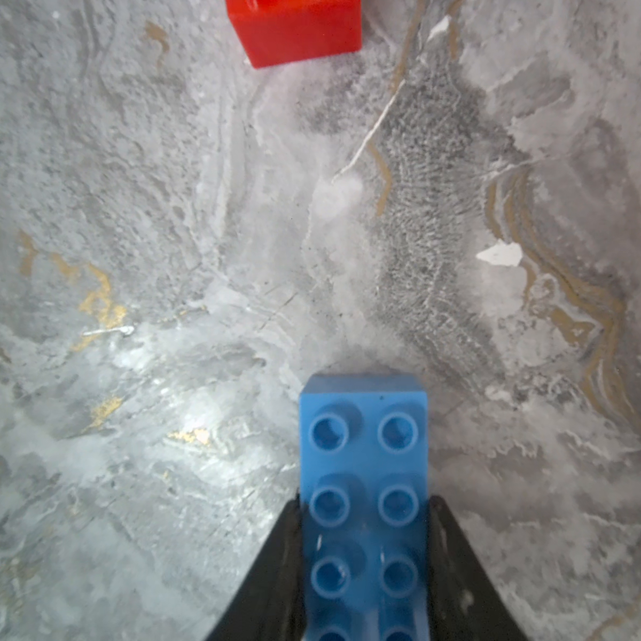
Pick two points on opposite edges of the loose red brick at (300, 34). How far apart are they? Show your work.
Physical size ≈ 3.2 cm
Opposite edges: (237, 34), (361, 34)
Size in pixels = 361 - 237 = 124 px
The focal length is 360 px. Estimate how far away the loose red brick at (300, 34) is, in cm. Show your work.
Depth = focal length × physical size / size in pixels = 360 × 3.2 / 124 = 9.3 cm
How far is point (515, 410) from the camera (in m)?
0.109
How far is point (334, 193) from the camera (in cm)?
10.5
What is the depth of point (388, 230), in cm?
10.6
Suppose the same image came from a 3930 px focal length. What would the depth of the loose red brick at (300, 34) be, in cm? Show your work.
Depth = focal length × physical size / size in pixels = 3930 × 3.2 / 124 = 101.4 cm
